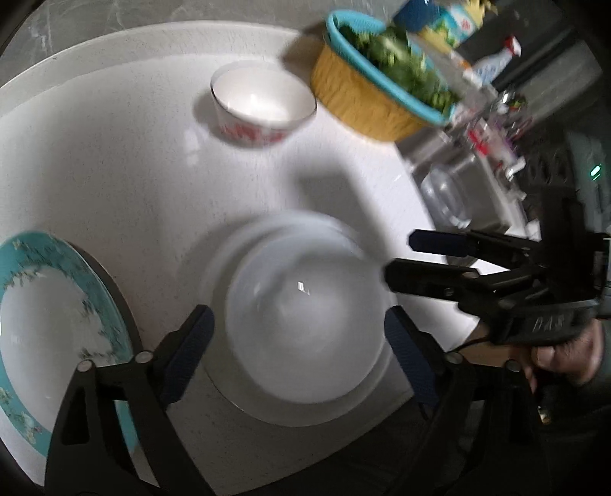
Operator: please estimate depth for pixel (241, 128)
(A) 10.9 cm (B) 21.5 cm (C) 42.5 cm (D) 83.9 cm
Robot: B
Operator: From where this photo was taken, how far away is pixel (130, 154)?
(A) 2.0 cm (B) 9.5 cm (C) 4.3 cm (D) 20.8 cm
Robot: D
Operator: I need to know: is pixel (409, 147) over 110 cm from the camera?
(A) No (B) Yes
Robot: A
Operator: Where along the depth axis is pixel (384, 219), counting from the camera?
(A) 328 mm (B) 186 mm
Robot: A
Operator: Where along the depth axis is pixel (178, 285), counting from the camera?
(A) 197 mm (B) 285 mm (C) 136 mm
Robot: A
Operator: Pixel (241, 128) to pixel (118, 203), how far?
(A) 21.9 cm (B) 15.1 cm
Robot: B
